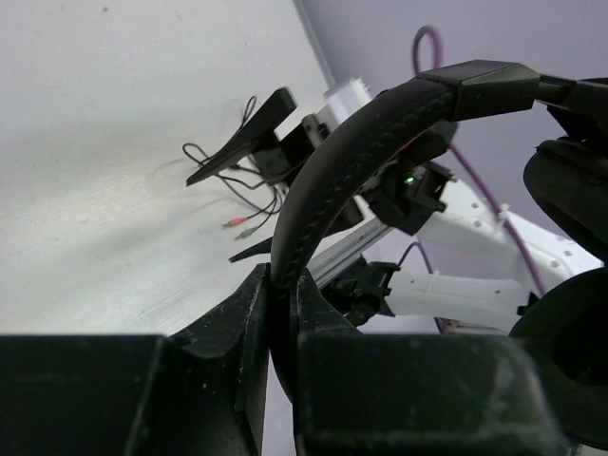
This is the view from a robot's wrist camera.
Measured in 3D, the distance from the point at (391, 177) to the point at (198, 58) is 41.6 cm.
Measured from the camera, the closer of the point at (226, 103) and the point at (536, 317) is the point at (536, 317).
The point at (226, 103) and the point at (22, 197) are 33.5 cm apart.
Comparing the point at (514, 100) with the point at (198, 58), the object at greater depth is the point at (198, 58).
